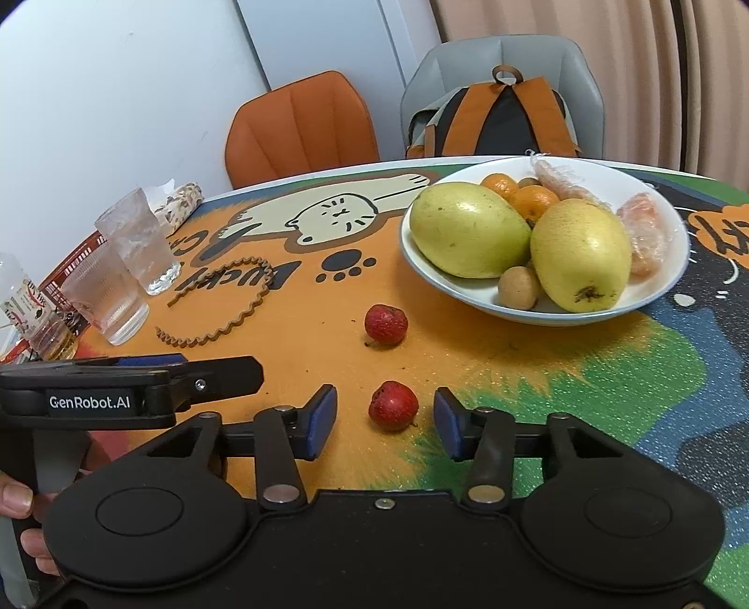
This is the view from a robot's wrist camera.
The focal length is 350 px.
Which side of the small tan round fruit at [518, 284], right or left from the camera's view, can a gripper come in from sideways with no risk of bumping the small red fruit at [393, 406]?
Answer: right
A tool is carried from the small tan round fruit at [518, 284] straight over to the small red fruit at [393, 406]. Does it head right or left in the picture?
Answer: left
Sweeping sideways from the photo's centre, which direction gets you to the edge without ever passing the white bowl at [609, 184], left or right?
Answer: left
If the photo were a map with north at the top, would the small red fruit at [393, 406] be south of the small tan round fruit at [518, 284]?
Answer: yes
